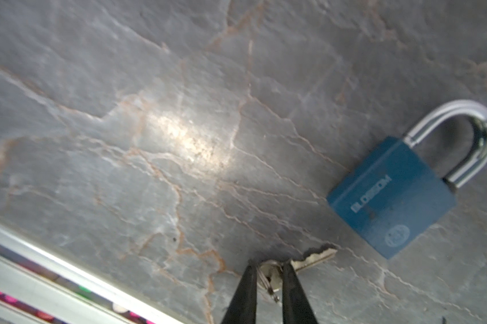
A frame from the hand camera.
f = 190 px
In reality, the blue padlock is 1.4 inches wide.
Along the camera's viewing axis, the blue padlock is 2.9 inches out.
